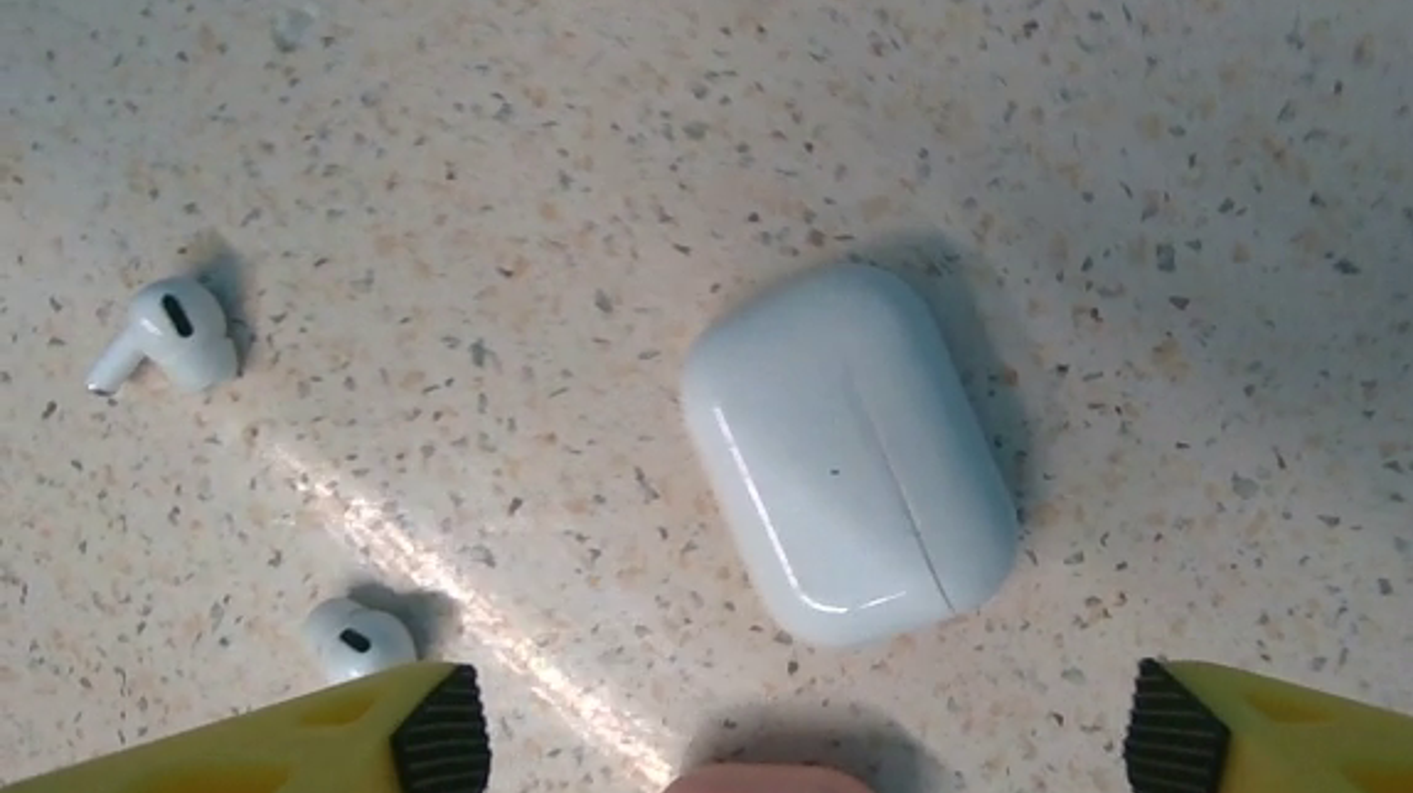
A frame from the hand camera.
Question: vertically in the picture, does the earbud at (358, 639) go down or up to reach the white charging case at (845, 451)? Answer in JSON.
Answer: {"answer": "up"}

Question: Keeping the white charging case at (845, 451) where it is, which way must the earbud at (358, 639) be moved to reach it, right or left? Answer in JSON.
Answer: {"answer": "right"}

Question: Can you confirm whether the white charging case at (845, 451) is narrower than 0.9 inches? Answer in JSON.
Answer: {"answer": false}

